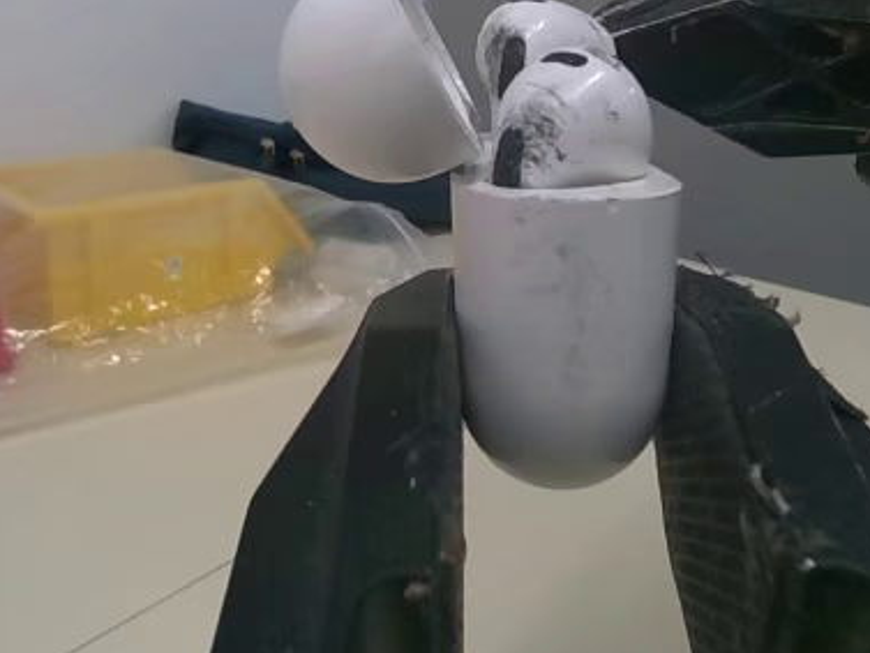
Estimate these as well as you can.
Question: To grasp the earbud heads, what opening width is needed? Use millimetres.
Answer: 14 millimeters

Question: camera to the earbud heads distance pls
(A) 116 millimeters (B) 79 millimeters
Answer: B

Question: What is the distance between the camera and the case lid?
(A) 40 millimeters (B) 83 millimeters
Answer: B

